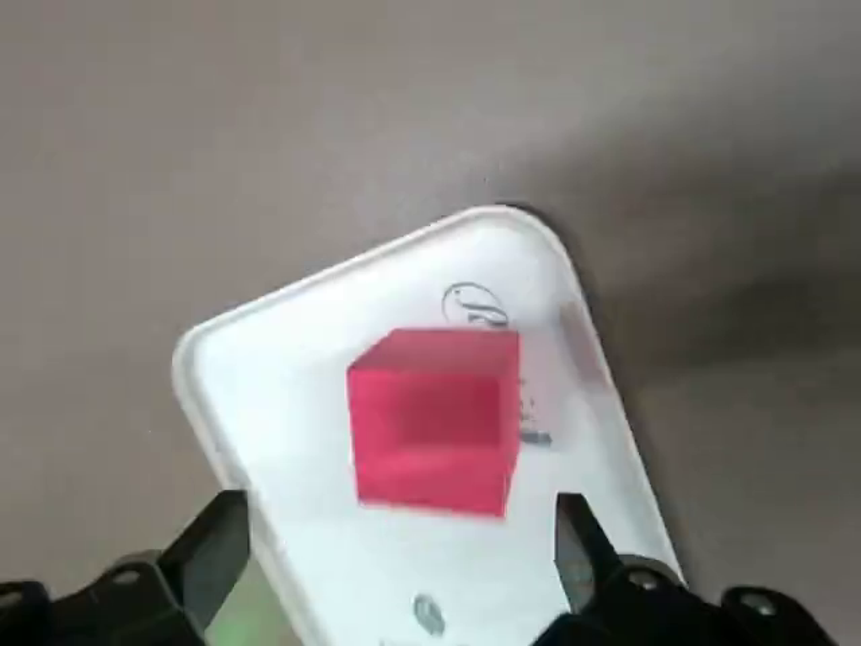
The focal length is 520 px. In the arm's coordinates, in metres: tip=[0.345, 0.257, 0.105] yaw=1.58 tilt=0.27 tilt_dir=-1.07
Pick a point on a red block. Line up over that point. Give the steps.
Red block: pixel (435, 393)
Spot straight below the gripper: (443, 430)
Error right in the image ≈ -0.004 m
Error up in the image ≈ 0.015 m
Image right, in the arm's axes = (cos(yaw), sin(yaw)) = (cos(1.58), sin(1.58)) = (-0.009, 1.000)
Image up, in the arm's axes = (-sin(yaw), cos(yaw)) = (-1.000, -0.009)
Move = error right × image right + error up × image up = -0.004 × (-0.009, 1.000) + 0.015 × (-1.000, -0.009) = (-0.015, -0.004) m
Goal = tip + move = (0.345, 0.257) + (-0.015, -0.004) = (0.330, 0.253) m
Distance to move = √((-0.015)² + (-0.004)²) = 0.016 m
Lined up already (within 0.02 m)? 0.016 < 0.02, so yes
